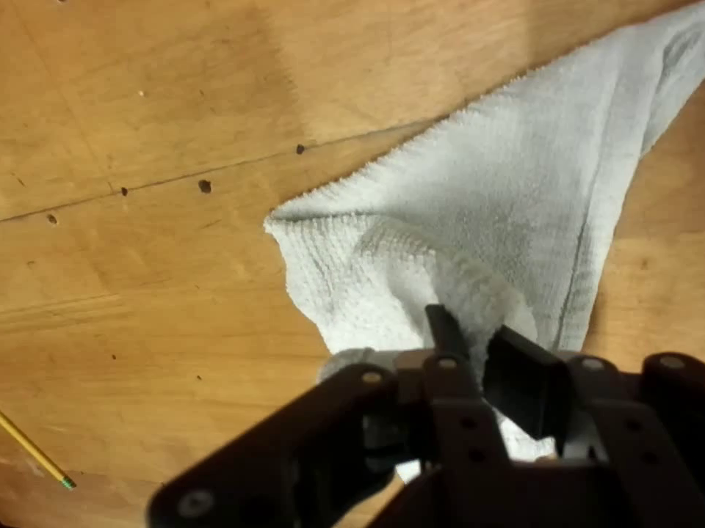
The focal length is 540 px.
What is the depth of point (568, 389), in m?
0.116
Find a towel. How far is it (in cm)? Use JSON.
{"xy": [465, 226], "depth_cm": 27.5}
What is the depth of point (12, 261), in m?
0.465
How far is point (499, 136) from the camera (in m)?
0.247
